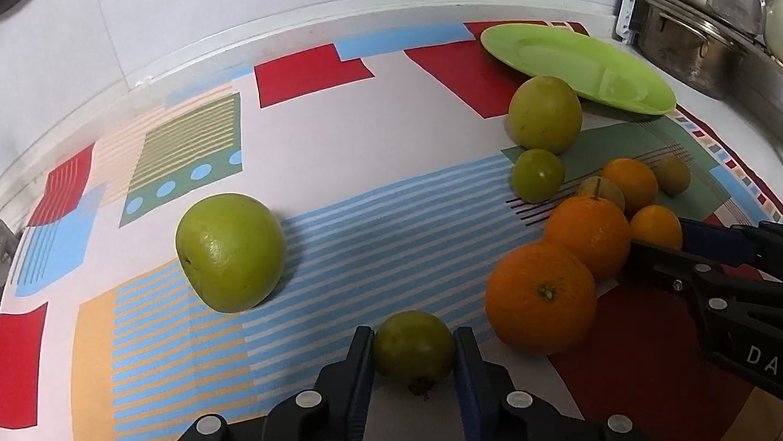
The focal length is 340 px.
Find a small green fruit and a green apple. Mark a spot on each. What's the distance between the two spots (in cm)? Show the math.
Small green fruit: at (415, 345), depth ≈ 10.4 cm
Green apple: at (231, 251), depth ≈ 11.0 cm
Gap in the image plane ≈ 7.3 cm
Depth gap = 11.0 − 10.4 = 0.6 cm
Total distance = √(gap in the image plane² + depth gap²) = √(7.3² + 0.6²) = 7.3 cm
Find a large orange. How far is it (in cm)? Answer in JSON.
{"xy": [541, 298], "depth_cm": 10.3}
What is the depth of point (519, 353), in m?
0.12
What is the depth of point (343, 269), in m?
0.15
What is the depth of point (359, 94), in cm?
25.1
